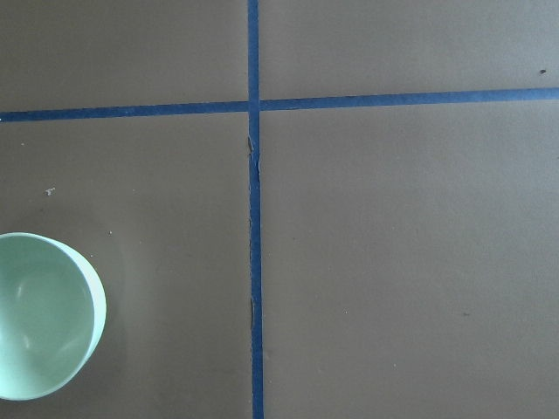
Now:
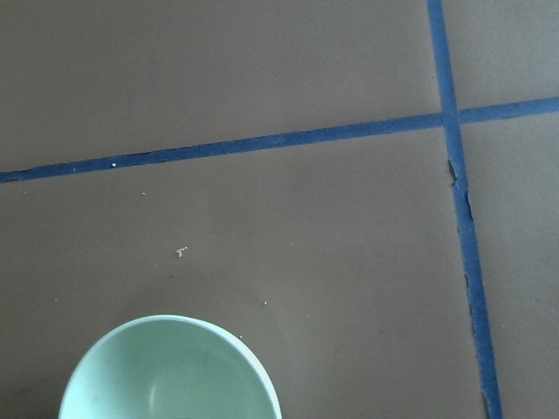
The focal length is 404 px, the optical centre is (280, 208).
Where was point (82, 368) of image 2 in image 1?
out of view
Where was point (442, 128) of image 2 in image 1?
[247, 113]
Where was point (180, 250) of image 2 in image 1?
[49, 190]
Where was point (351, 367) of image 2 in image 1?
[167, 279]
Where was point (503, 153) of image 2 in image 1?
[285, 134]
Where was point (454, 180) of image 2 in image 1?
[250, 151]
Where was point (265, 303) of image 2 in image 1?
[110, 232]
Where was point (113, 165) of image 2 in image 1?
[1, 119]
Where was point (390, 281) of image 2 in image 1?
[199, 221]
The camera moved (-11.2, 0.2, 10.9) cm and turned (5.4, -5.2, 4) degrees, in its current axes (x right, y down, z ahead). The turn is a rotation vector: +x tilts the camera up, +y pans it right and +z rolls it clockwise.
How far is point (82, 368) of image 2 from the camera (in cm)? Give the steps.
Match in image 1: out of view, so can't triangulate
Estimated depth ≈ 24.1 cm
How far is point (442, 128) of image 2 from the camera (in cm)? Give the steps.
Match in image 1: (247, 113)
Lens distortion: small
Corrected for the turn = (247, 113) rotated by (-5.4, 5.2, -4) degrees = (279, 154)
Parallax in x = 279 − 442 = -163 px
Pixels from centre = 279 − 280 = -1 px
Depth = (focal length × move right − pixels from centre × move ahead) / parallax = (404 × (-11.2) − (-1) × 10.9) / (-163) = (-4524.8 − (-10.9)) / (-163) = -4513.9 / (-163) = 27.7 cm
